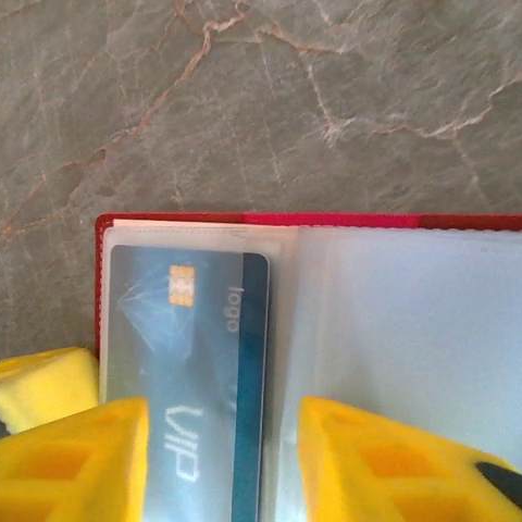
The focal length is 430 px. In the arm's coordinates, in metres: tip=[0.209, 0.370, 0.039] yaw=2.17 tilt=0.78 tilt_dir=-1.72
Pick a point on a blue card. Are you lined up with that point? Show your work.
Blue card: at (187, 348)
Spot straight below the gripper: (254, 403)
Error right in the image ≈ -0.020 m
Error up in the image ≈ 0.011 m
Image right, in the arm's axes = (cos(yaw), sin(yaw)) = (cos(2.17), sin(2.17)) = (-0.564, 0.826)
Image up, in the arm's axes = (-sin(yaw), cos(yaw)) = (-0.826, -0.564)
Move = error right × image right + error up × image up = -0.020 × (-0.564, 0.826) + 0.011 × (-0.826, -0.564) = (0.002, -0.023) m
Goal = tip + move = (0.209, 0.370) + (0.002, -0.023) = (0.211, 0.347) m
Length of the move = √(0.002² + (-0.023)²) = 0.023 m
Lined up (within 0.02 m)? 0.023 ≥ 0.02, so no
